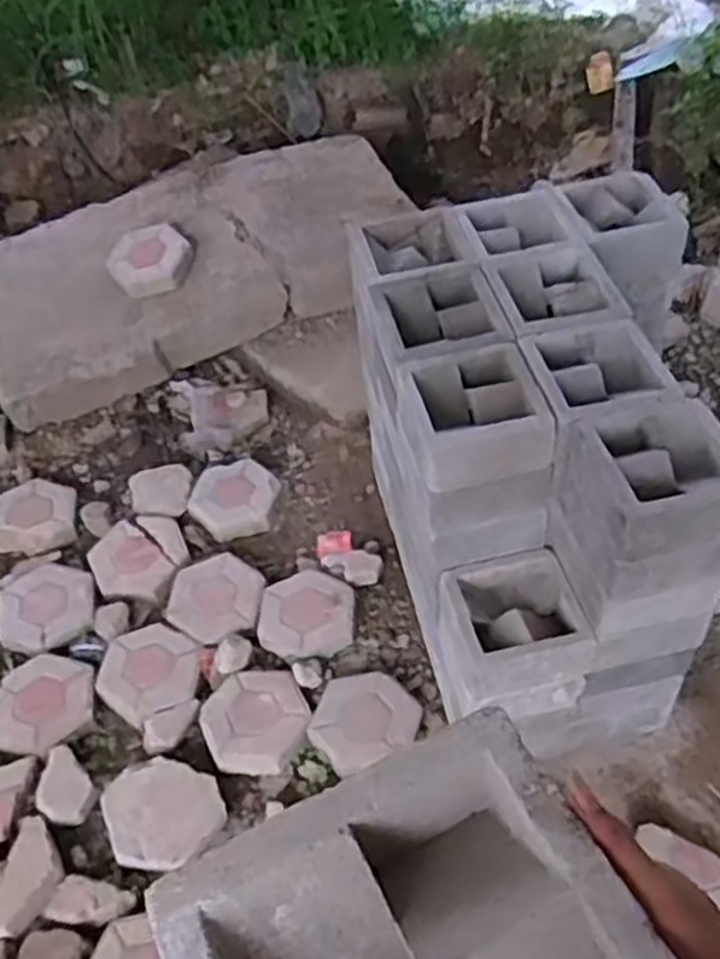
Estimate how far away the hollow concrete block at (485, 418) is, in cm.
133.4
